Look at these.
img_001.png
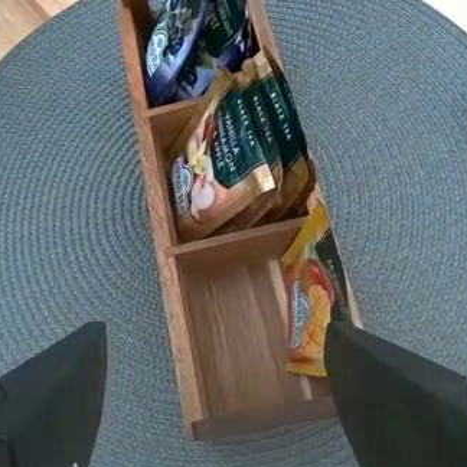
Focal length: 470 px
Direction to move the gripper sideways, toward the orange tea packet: right.
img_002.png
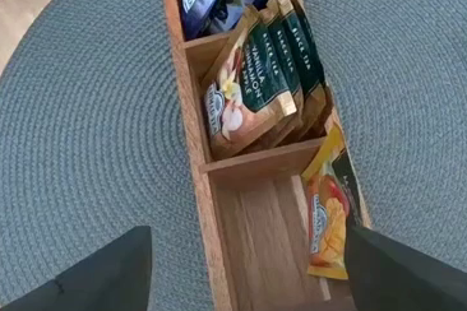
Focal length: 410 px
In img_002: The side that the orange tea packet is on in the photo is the right.
